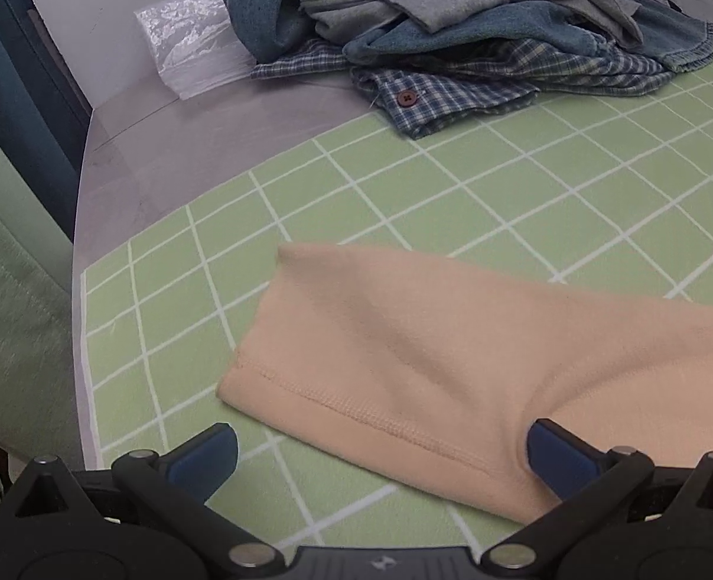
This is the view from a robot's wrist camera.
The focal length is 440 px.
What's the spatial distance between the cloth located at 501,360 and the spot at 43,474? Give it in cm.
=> 15.4
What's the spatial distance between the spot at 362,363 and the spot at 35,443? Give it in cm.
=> 28.3
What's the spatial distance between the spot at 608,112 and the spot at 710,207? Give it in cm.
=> 9.9
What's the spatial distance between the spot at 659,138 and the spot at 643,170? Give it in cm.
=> 4.5
